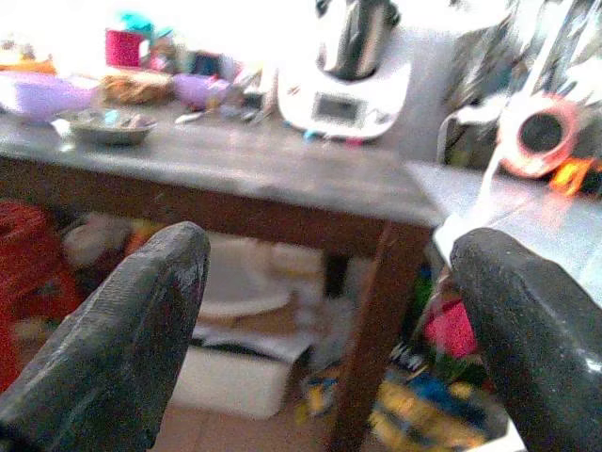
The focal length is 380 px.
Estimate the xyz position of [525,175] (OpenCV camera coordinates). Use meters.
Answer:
(0.483, -0.099, 0.822)

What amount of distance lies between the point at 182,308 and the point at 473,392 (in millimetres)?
946

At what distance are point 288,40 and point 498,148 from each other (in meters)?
0.543

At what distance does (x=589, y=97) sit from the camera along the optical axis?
85.5 cm

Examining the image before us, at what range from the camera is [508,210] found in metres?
0.575

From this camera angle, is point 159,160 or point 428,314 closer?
point 159,160

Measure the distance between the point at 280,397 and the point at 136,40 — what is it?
1.020m

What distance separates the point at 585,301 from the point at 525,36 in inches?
42.89

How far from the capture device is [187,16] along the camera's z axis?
3.592 ft

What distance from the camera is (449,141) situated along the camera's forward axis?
3.405 ft

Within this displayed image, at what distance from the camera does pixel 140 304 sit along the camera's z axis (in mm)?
64

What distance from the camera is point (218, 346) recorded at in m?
0.896

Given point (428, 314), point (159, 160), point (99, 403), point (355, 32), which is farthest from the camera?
point (428, 314)

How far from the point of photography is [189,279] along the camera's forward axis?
86mm

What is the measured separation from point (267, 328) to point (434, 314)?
17.23 inches

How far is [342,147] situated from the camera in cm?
81.7

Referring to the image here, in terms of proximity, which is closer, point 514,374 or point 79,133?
point 514,374

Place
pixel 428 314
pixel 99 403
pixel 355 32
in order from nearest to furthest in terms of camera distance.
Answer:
pixel 99 403, pixel 355 32, pixel 428 314

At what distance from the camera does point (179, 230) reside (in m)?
0.092

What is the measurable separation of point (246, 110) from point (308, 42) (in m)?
0.231

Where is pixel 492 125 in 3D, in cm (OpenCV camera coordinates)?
(44.3, -22.3, 88.4)

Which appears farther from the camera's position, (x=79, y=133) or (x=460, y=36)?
(x=460, y=36)

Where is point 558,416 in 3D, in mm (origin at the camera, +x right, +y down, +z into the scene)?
(41, 32, 62)
